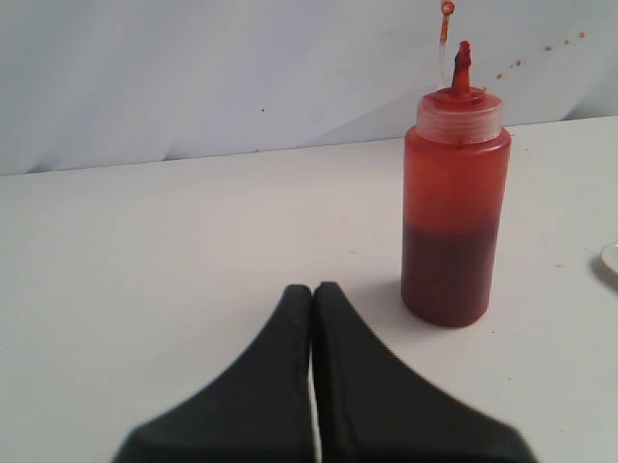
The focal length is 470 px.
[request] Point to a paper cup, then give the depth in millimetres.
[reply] Not found.
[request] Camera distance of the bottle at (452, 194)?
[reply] Approx. 315 mm.
